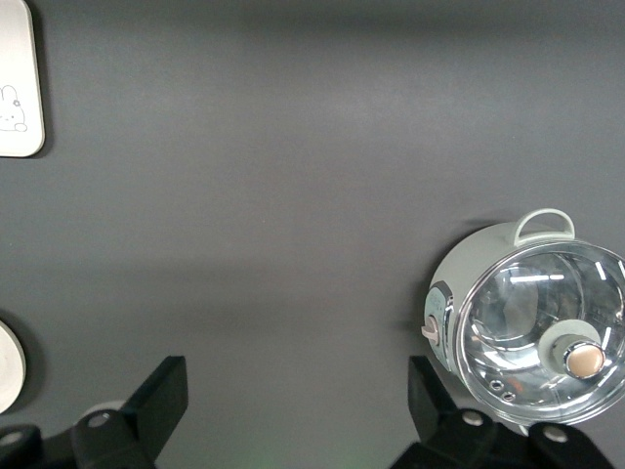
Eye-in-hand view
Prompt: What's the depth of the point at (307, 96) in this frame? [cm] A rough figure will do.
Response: Around 52cm.

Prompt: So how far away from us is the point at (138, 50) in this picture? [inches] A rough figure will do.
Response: Around 20in.

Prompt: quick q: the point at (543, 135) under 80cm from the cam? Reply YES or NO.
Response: YES.

